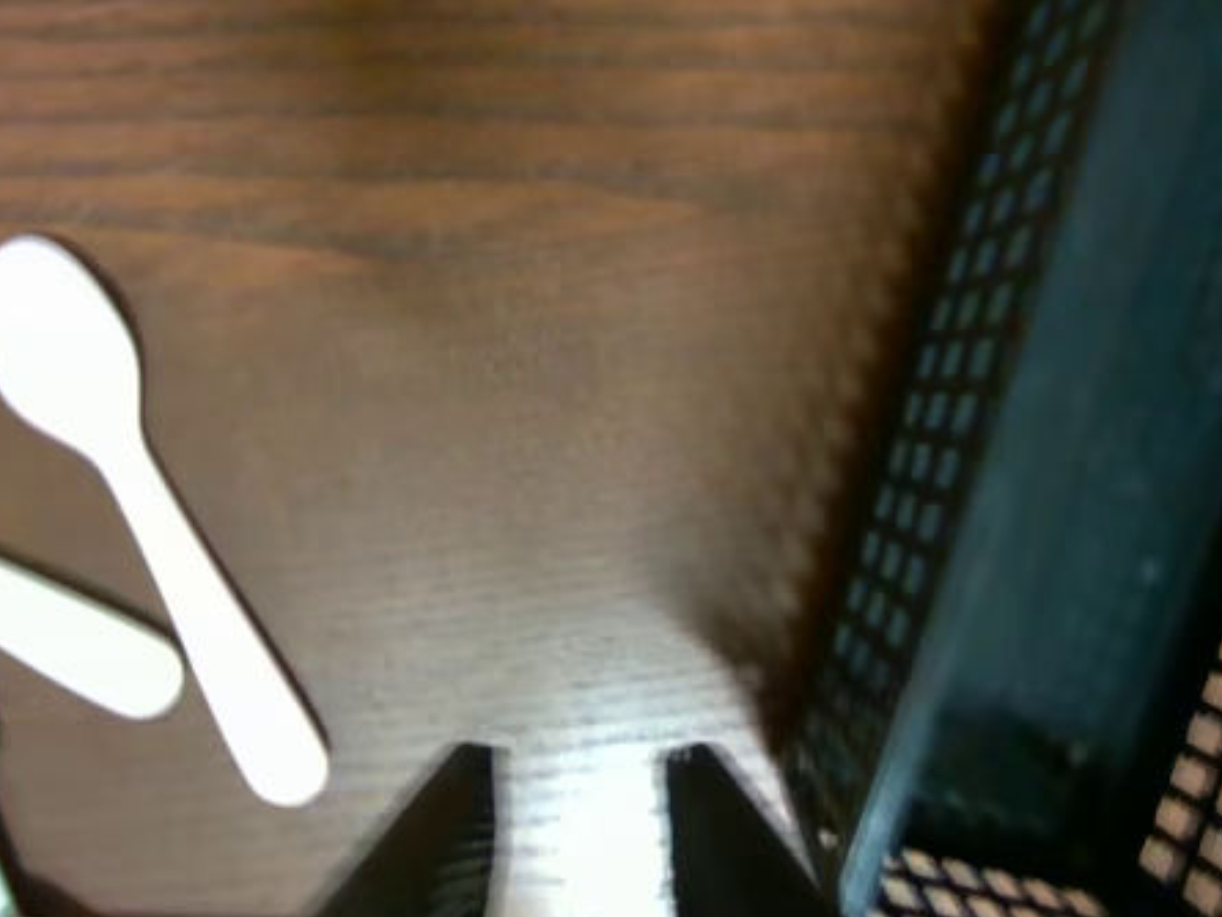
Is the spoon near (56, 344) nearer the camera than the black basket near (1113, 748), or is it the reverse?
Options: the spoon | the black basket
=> the spoon
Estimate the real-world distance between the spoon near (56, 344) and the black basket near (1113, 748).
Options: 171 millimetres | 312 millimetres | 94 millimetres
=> 312 millimetres
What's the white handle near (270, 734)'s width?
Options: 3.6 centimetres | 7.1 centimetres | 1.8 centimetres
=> 1.8 centimetres
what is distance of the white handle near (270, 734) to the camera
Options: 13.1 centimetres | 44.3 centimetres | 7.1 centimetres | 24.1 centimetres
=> 24.1 centimetres
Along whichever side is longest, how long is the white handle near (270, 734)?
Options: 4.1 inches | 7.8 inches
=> 4.1 inches
